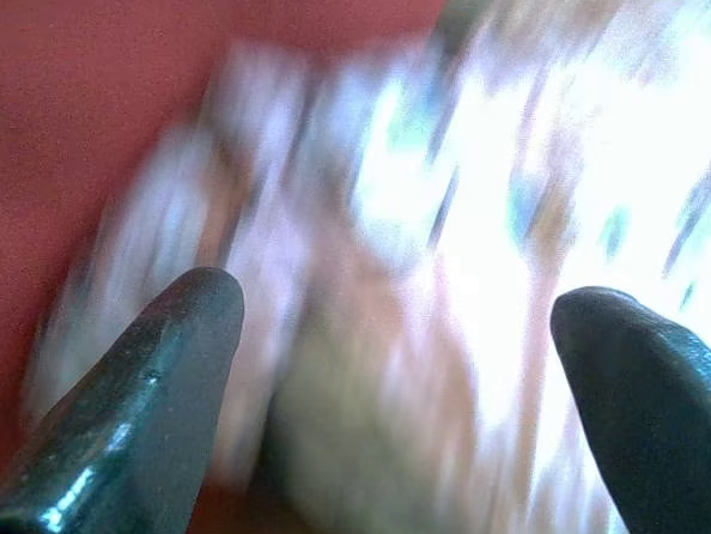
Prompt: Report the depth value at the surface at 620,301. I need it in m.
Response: Around 0.087 m

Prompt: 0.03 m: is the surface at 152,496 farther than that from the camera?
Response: Yes

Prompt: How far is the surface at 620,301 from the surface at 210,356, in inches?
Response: Around 2.9 in

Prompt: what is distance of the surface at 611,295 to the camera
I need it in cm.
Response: Around 9.0 cm

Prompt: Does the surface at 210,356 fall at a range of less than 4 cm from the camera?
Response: No

